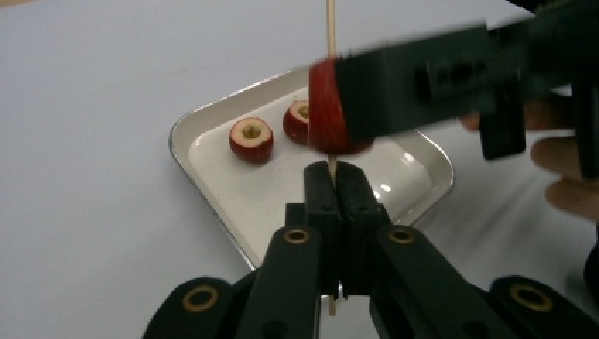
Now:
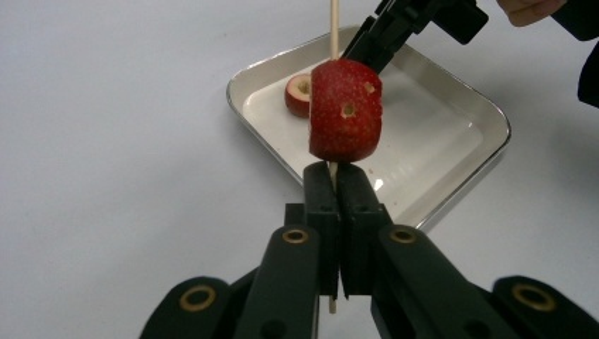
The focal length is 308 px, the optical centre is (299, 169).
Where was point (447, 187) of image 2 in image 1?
hidden
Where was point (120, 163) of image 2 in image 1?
[54, 213]
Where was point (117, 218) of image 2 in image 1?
[41, 274]
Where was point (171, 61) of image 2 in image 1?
[123, 102]
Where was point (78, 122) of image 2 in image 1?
[16, 169]
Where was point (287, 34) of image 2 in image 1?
[244, 72]
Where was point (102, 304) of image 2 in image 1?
out of view
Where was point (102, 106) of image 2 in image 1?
[44, 151]
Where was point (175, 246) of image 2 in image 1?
[97, 305]
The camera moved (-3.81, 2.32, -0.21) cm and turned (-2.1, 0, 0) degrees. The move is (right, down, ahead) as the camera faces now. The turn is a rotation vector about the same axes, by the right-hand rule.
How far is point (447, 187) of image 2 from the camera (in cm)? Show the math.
Match in image 1: hidden, so can't triangulate
Estimated depth ≈ 19.0 cm
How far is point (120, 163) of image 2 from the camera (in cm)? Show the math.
Match in image 1: (54, 213)
Lens distortion: small
With the camera's turn undone = (54, 213) rotated by (2.1, 0, 0) degrees = (55, 202)
Disparity in x = 55 - 120 = -65 px
Pixels from centre = 55 - 299 = -244 px
Depth = (focal length × move right - pixels from centre × move ahead) / disparity = (308 × (-3.81) - (-244) × (-0.21)) / (-65) = (-1173.48 - 51.24) / (-65) = -1224.72 / (-65) = 18.8 cm
